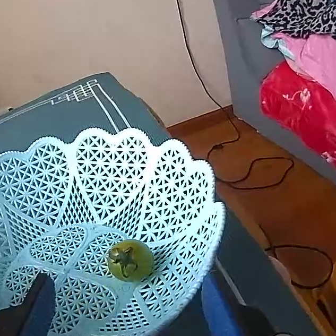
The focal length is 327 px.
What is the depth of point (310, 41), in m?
1.006
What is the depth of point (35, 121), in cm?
46.8
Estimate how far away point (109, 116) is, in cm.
39.2
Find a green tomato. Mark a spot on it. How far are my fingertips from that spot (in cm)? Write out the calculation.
Where the fingertips would meet: pixel (131, 285), depth ≈ 12.9 cm
Green tomato: pixel (129, 260), depth ≈ 19.3 cm
Ahead = object depth − fingertip depth = 19.3 − 12.9 = 6.4 cm
Right of the fingertips ≈ -0.1 cm
Down from the fingertips ≈ 0.2 cm
Straight-line distance = √(ahead² + right² + down²) = √(6.4² + (-0.1)² + 0.2²) = 6.4 cm
